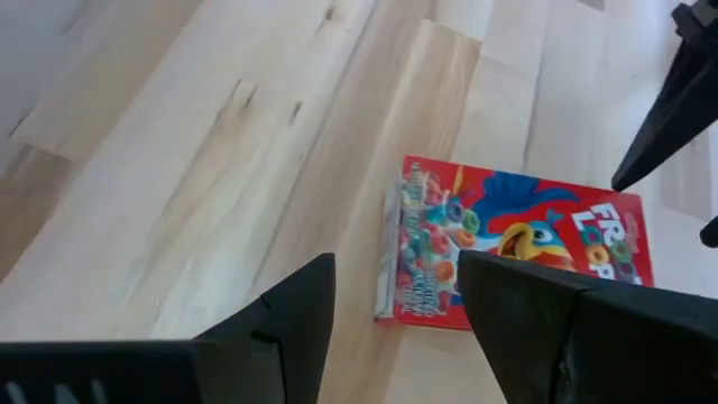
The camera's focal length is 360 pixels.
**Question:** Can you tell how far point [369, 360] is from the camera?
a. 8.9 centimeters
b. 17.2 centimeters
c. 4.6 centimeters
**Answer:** b

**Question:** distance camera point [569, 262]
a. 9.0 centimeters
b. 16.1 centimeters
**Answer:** b

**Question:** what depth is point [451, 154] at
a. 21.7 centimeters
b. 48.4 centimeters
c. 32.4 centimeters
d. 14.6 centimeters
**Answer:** a

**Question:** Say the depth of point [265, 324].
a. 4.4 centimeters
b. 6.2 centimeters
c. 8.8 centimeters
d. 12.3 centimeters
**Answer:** b

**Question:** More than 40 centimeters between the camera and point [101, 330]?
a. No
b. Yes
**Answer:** a

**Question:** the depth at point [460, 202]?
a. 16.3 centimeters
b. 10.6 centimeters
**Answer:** a

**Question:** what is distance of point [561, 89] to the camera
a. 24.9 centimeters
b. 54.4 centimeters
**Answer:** a

